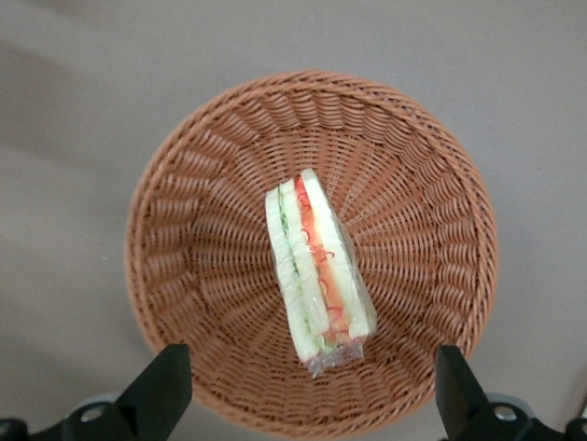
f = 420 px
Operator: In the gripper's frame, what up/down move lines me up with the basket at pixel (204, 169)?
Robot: 6.1cm up.
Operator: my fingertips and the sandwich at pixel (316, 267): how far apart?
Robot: 11.4cm.
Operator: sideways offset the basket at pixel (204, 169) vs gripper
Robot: 10.7cm left.
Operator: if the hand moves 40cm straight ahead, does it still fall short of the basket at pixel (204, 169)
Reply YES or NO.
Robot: NO.
